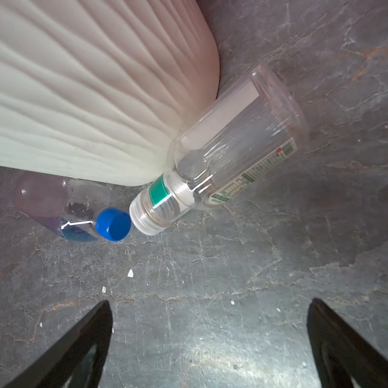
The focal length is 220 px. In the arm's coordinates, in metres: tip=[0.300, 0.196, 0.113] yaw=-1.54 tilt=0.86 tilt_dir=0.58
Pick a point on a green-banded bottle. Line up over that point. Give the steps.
Green-banded bottle: at (222, 154)
Where the gripper would land: (268, 279)
Offset right in the picture ≈ -0.011 m
Offset up in the picture ≈ 0.084 m
Picture right, in the arm's axes = (cos(yaw), sin(yaw)) = (cos(-1.54), sin(-1.54)) = (0.031, -1.000)
Picture up, in the arm's axes = (-sin(yaw), cos(yaw)) = (1.000, 0.031)
Move = offset right × picture right + offset up × picture up = -0.011 × (0.031, -1.000) + 0.084 × (1.000, 0.031) = (0.084, 0.014) m
Target = tip + move = (0.300, 0.196) + (0.084, 0.014) = (0.384, 0.210) m
Distance to move = √(0.084² + 0.014²) = 0.085 m
Already lined up (within 0.02 m)? 0.085 ≥ 0.02, so no
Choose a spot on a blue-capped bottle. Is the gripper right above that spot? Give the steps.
Blue-capped bottle: at (75, 215)
Where the gripper would land: (268, 279)
Offset right in the picture ≈ -0.177 m
Offset up in the picture ≈ 0.053 m
Picture right, in the arm's axes = (cos(yaw), sin(yaw)) = (cos(-1.54), sin(-1.54)) = (0.031, -1.000)
Picture up, in the arm's axes = (-sin(yaw), cos(yaw)) = (1.000, 0.031)
Move = offset right × picture right + offset up × picture up = -0.177 × (0.031, -1.000) + 0.053 × (1.000, 0.031) = (0.048, 0.179) m
Target = tip + move = (0.300, 0.196) + (0.048, 0.179) = (0.348, 0.375) m
Distance to move = √(0.048² + 0.179²) = 0.185 m
Lined up (within 0.02 m)? 0.185 ≥ 0.02, so no
